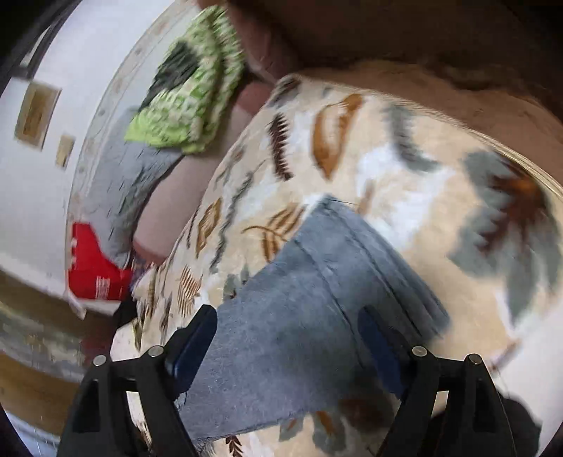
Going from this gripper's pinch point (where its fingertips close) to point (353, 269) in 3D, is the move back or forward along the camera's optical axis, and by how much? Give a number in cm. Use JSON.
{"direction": "forward", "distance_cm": 6.3}

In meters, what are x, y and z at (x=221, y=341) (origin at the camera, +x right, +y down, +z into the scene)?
(-0.095, 0.141, 0.295)

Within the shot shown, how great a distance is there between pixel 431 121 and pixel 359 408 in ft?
0.999

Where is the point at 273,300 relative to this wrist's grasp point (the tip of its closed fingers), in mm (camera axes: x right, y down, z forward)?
(-14, 25, 118)

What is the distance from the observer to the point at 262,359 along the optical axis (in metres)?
0.228

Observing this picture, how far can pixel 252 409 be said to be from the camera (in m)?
0.212

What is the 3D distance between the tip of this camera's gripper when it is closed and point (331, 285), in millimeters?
85

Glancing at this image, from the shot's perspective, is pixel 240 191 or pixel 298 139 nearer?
pixel 298 139

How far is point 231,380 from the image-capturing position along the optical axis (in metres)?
0.253

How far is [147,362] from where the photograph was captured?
0.059 metres

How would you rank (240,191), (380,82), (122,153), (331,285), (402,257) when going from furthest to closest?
(122,153) > (240,191) > (380,82) > (331,285) > (402,257)

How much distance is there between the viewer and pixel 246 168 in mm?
452

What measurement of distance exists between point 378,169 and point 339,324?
16.7 centimetres

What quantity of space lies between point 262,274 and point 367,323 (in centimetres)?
19.0

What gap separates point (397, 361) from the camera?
0.065 meters

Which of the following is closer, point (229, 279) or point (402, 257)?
point (402, 257)

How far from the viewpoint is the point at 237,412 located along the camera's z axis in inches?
8.88

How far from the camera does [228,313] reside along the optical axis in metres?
0.306

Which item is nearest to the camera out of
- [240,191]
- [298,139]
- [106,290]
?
[298,139]

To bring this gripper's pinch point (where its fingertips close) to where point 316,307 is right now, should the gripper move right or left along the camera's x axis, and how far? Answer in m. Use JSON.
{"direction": "right", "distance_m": 0.031}

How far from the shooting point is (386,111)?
220mm

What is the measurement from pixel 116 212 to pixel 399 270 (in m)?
0.848

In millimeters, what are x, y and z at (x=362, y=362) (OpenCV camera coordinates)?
(68, 100, 160)

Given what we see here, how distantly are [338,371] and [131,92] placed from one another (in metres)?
0.989

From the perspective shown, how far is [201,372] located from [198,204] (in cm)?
50.0

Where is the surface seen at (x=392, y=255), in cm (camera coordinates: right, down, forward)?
(9.4, 0.7, 17.4)
